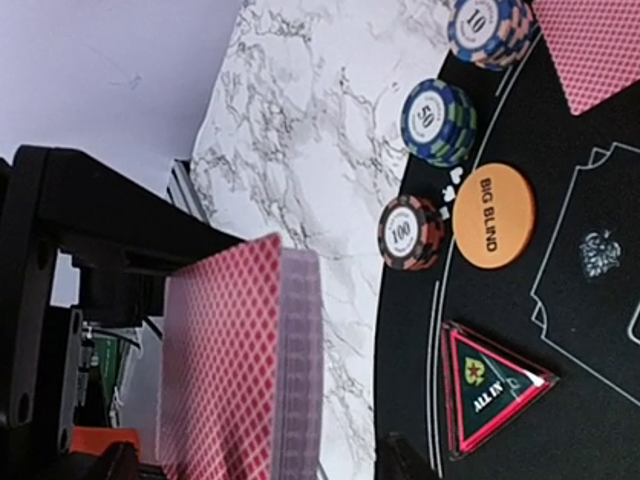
Input: From where the camera is, is the deck seen at (x=242, y=401) the more distant one compared to the orange BIG BLIND disc seen at (x=495, y=218)?
(A) No
(B) Yes
Output: (A)
Input: Say whether pixel (x=551, y=359) sits closer to the lens than pixel (x=170, y=266) does.
(A) Yes
(B) No
Output: (B)
Input: What depth would a depth sensor at the camera report for pixel (x=424, y=206)?
(A) 272 mm
(B) 186 mm
Output: (A)
Input: Kindly provide the distance between the deck seen at (x=242, y=401) and the orange BIG BLIND disc seen at (x=495, y=218).
(A) 175 mm
(B) 94 mm
Output: (A)
